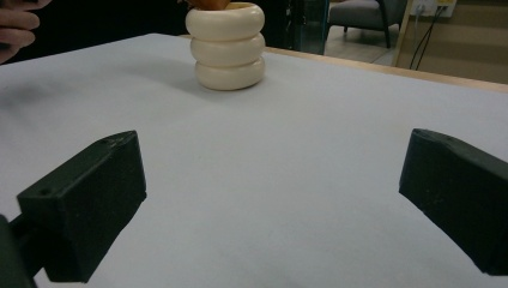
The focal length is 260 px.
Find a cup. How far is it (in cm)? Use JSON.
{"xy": [225, 45], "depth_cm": 32.3}
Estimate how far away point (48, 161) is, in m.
0.24
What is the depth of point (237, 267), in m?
0.15
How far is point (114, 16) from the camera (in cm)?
85.6
